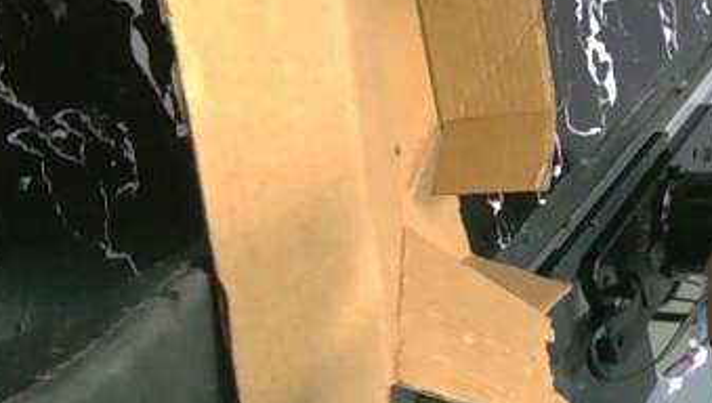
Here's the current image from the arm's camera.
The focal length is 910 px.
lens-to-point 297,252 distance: 13.5 cm
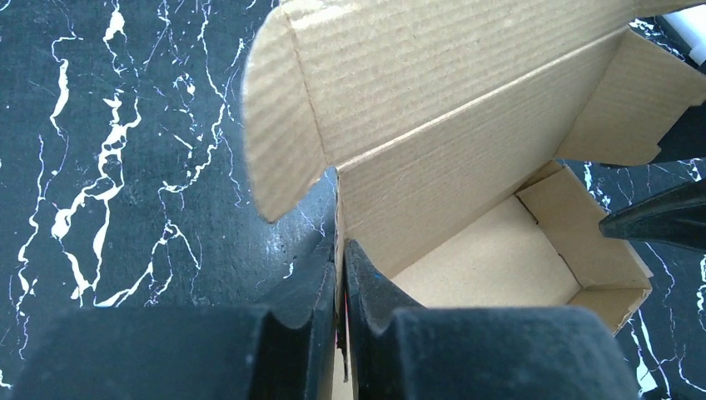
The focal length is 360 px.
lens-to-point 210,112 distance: 27.6 cm
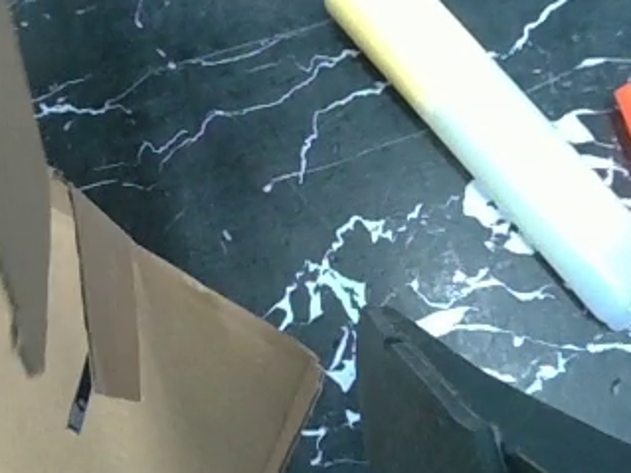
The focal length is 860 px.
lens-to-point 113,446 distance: 21.3 cm
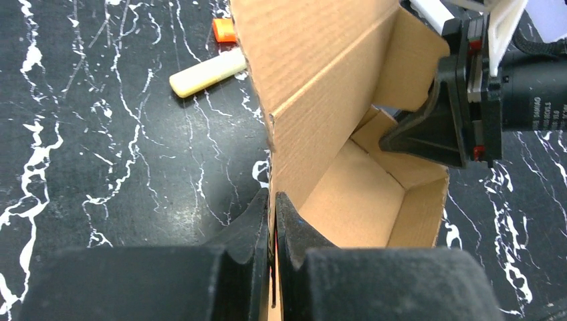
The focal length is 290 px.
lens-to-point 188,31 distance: 31.2 cm
